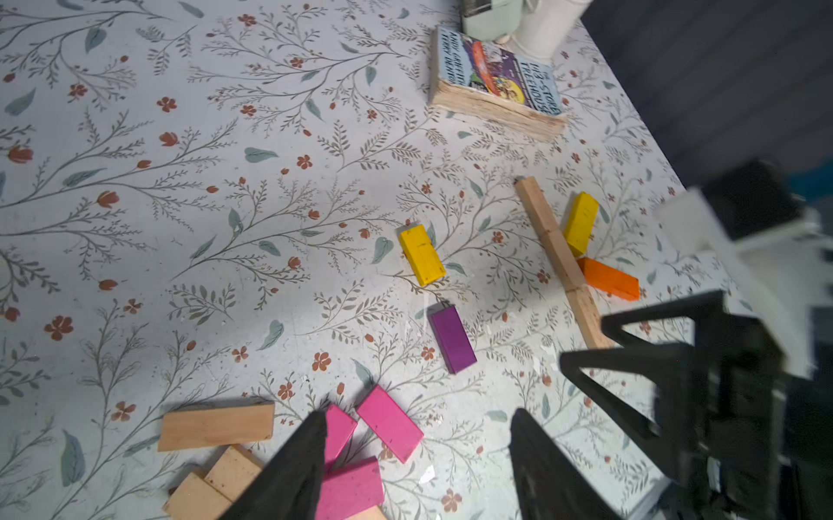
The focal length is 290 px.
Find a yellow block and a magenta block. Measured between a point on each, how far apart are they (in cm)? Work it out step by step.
Yellow block: pixel (421, 253), depth ≈ 31.6 cm
Magenta block: pixel (388, 421), depth ≈ 25.8 cm
Offset across the image ≈ 14.2 cm
Depth offset = 31.6 - 25.8 = 5.8 cm
Straight-line distance = √(offset across the image² + depth offset²) = √(14.2² + 5.8²) = 15.3 cm
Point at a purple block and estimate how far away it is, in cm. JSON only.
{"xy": [449, 331], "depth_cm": 29.8}
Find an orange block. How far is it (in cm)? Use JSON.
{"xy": [603, 277], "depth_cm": 37.9}
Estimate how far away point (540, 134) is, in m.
0.432
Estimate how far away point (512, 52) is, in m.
0.470
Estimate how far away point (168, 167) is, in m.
0.281
